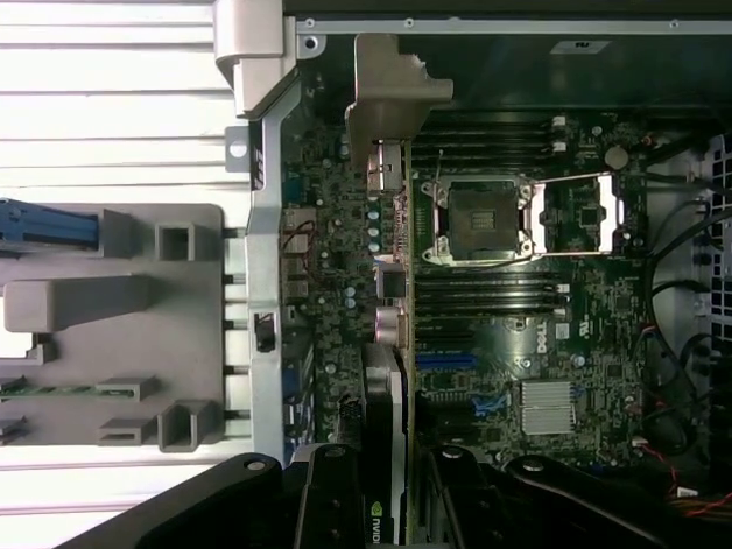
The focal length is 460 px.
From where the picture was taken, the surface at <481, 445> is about 38.9cm away.
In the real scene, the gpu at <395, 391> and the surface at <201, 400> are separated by 31.1cm, point to point.
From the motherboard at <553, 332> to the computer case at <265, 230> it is 27.2cm.
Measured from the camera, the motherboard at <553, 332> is 39.0cm away.
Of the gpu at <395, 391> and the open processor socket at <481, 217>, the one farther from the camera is the open processor socket.
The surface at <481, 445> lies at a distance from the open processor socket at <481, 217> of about 19.4cm.
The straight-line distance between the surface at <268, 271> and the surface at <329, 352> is 16.8cm.
